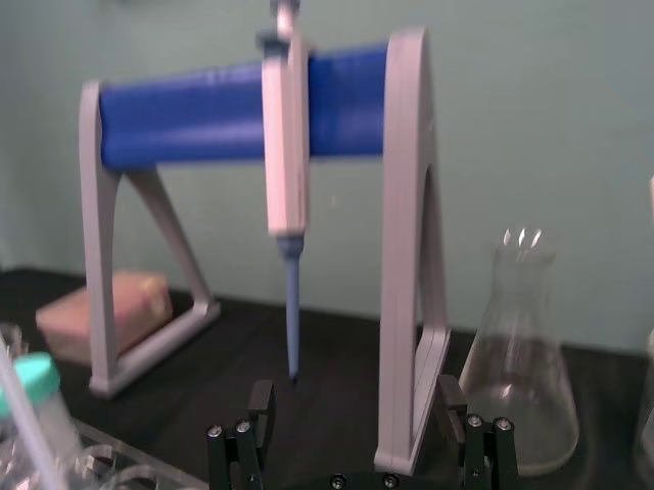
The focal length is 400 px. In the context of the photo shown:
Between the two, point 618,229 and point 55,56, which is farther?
point 55,56

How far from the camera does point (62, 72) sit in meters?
0.916

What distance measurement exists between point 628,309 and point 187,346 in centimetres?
61.1

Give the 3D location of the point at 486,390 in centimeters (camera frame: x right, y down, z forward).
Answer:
(10.0, 8.9, 25.6)

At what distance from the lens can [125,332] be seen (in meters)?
0.448

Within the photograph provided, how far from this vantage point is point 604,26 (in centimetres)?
47.3

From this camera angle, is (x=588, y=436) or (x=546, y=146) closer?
(x=588, y=436)

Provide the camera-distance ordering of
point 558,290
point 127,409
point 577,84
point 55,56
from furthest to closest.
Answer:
point 55,56
point 558,290
point 577,84
point 127,409

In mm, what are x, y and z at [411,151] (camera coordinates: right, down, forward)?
(47, -58, 234)

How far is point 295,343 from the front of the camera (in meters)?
0.274

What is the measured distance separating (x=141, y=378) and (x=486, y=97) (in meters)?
0.554

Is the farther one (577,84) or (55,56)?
(55,56)

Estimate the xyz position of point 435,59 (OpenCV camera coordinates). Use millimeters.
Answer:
(148, -272, 566)

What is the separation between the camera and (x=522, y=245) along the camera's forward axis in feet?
0.794

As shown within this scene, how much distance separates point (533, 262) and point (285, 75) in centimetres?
18.1

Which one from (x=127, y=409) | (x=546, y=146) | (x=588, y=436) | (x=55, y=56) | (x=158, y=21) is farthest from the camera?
(x=55, y=56)

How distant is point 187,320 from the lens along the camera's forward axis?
47.3 cm

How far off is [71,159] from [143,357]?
86.0 centimetres

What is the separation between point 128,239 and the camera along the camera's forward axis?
105.7 cm

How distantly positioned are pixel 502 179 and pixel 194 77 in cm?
45.6

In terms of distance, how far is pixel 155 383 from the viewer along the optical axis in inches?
15.51

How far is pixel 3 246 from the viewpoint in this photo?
1396 mm

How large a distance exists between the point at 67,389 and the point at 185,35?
63.2 centimetres
